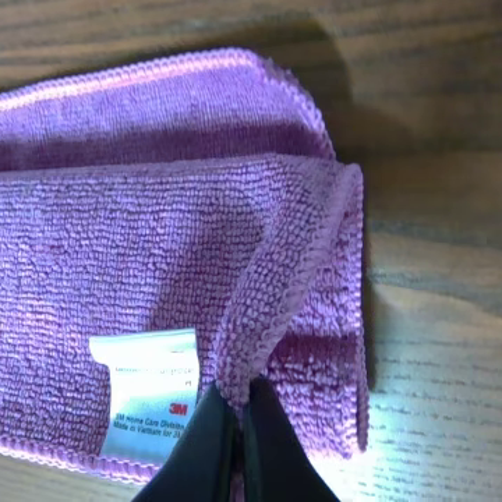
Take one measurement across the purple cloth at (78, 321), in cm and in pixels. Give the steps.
Real size ~ 12.7 cm
Opposite edges: (74, 79), (82, 469)
Size in pixels = sqrt((82 - 74)**2 + (469 - 79)**2) = 390 px
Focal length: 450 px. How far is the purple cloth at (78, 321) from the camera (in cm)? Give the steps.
Distance from the camera = focal length * real size / size in pixels = 450 * 12.7 / 390 = 14.7 cm
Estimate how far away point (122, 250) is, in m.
0.137
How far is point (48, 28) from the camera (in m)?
0.147
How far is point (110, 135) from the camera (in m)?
0.148
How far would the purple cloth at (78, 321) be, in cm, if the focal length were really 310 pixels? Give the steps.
Distance from the camera = focal length * real size / size in pixels = 310 * 12.7 / 390 = 10.1 cm
